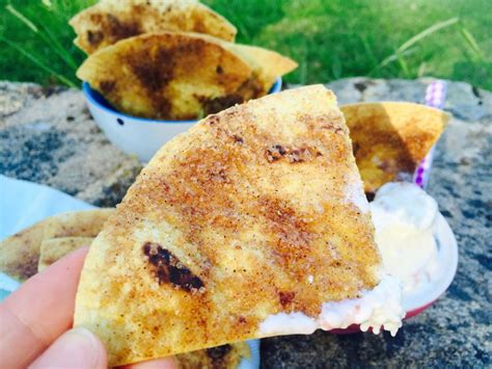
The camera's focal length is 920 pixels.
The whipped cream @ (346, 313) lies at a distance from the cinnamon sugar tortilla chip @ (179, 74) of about 24.2 cm.
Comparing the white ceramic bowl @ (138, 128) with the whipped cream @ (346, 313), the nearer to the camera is the whipped cream.
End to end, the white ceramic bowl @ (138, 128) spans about 11.4 cm.
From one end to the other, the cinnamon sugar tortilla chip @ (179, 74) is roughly 13.1 cm.
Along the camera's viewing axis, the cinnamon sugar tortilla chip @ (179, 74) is 55.6 cm out.
